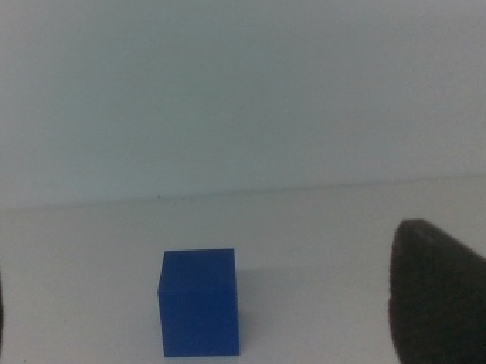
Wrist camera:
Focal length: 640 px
> The blue cube at (197, 300) on the left side of the tool? Return a boolean.
false
> Would the gripper still be short of the blue cube at (197, 300) after advancing 500 millimetres in the direction it points? Return a boolean.
false
> My hand camera: how far up or down to the blue cube at (197, 300) from my aim? Reply in plain English.
Nudge it 190 millimetres down.
